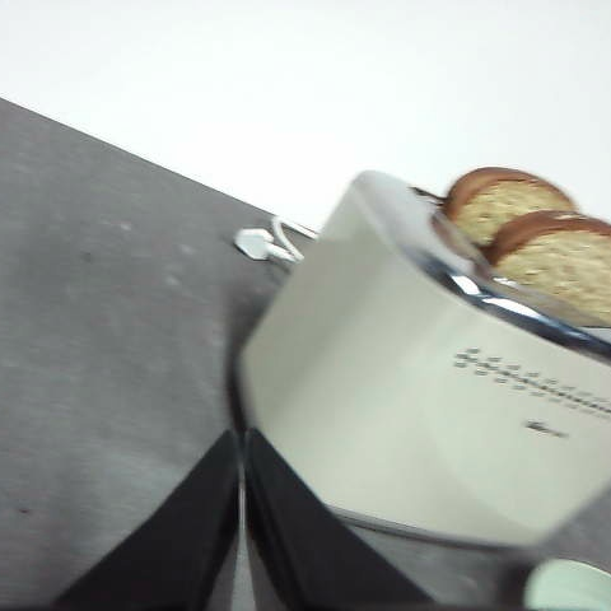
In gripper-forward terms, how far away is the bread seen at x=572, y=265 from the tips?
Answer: 0.198 meters forward.
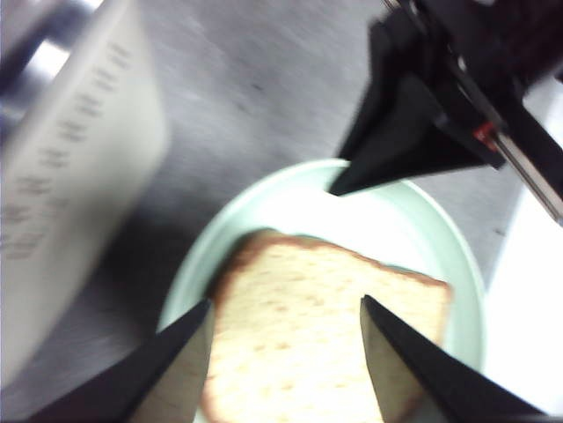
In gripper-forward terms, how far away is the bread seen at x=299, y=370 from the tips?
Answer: 0.043 meters forward.
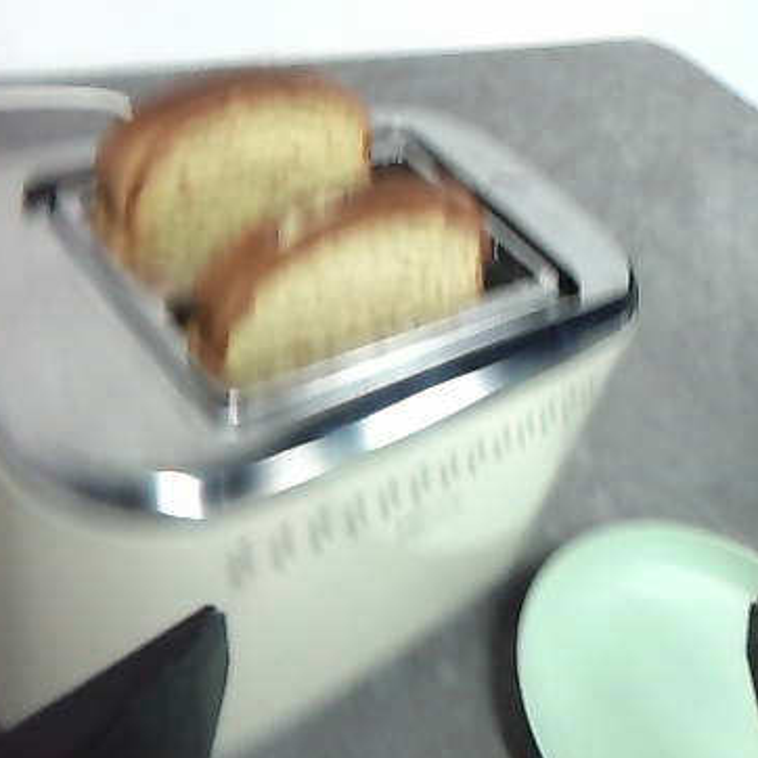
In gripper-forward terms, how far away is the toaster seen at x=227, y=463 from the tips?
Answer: 0.127 meters forward.
